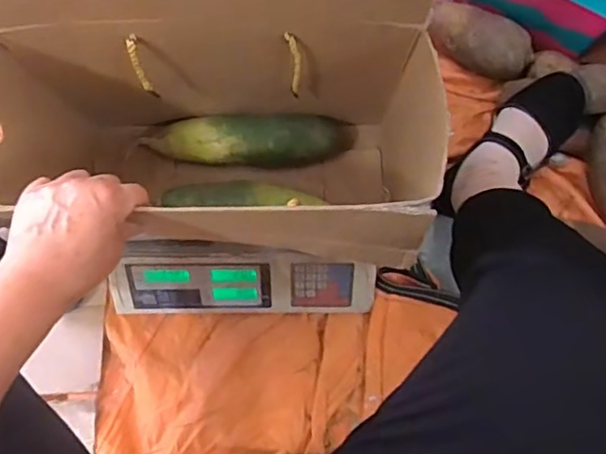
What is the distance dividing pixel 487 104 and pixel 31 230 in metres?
0.634

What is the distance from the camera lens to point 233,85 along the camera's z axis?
58.7cm

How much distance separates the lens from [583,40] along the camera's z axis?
0.736 metres

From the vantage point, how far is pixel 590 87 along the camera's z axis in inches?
28.02

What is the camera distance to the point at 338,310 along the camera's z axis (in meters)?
0.757

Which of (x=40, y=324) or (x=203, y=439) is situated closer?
(x=40, y=324)

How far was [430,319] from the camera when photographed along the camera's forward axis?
2.419 ft

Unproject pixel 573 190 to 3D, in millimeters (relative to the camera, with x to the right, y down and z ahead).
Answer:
(372, -50, 783)

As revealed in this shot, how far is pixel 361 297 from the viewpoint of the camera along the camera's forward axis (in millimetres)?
742

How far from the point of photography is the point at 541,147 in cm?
71.2

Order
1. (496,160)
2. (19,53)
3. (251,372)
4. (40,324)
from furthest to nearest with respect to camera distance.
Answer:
1. (251,372)
2. (496,160)
3. (19,53)
4. (40,324)

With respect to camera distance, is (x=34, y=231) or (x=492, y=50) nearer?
(x=34, y=231)

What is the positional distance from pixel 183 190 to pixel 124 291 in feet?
0.606

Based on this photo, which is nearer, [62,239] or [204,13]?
[62,239]

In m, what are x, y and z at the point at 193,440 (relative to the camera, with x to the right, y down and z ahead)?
(-0.138, 0.267, 0.736)

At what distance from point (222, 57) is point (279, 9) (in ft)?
0.331

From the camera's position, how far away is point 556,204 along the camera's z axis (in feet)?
2.599

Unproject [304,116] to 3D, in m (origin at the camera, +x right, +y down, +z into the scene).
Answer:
(0.002, -0.127, 0.643)

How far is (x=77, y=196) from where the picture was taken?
39.1 cm

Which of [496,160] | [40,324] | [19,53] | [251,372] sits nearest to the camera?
[40,324]

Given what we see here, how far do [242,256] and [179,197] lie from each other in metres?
0.113

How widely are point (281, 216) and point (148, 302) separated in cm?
36.7

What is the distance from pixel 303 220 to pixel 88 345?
45.0 centimetres
